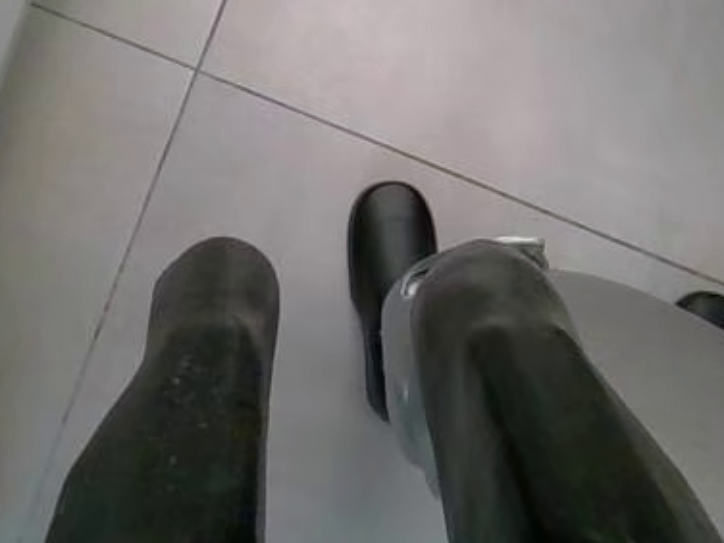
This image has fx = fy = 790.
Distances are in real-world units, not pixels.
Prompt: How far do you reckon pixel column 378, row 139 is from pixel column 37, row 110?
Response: 27.3 cm

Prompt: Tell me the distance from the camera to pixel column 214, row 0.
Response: 60.4 cm

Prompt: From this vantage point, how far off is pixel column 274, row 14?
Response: 60.7 cm

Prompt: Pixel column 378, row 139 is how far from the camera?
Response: 62.2 cm

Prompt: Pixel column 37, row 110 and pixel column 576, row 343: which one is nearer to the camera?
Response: pixel column 576, row 343

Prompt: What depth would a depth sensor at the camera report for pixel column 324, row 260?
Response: 63.1 cm

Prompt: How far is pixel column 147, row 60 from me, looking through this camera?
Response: 60.6 cm

